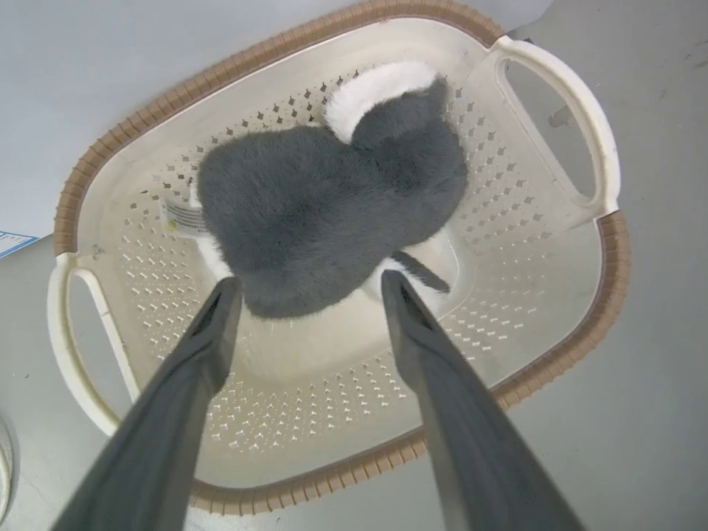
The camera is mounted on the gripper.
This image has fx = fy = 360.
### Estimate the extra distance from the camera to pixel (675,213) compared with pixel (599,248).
~16.3 cm.

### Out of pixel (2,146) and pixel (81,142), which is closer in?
Pixel (2,146).

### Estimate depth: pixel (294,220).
~22.3 cm.

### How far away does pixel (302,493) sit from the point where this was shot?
~18.0 cm.

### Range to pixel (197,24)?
~17.4 cm.

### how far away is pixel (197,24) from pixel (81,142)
~11.5 cm.

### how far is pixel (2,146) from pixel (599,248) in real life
~35.0 cm.

